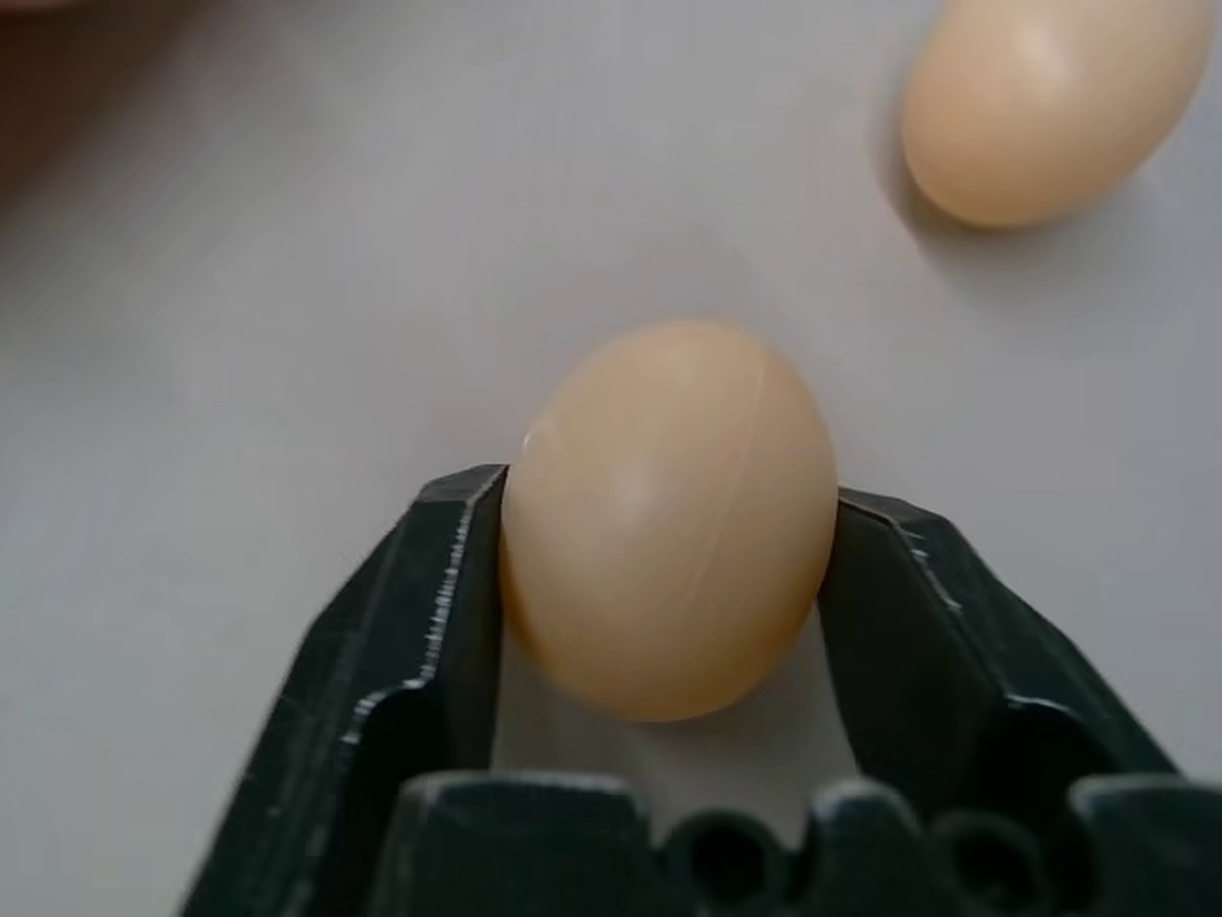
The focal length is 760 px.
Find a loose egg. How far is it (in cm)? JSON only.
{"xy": [667, 516], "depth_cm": 7.5}
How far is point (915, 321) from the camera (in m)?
0.125
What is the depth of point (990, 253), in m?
0.130
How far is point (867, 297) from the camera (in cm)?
12.5
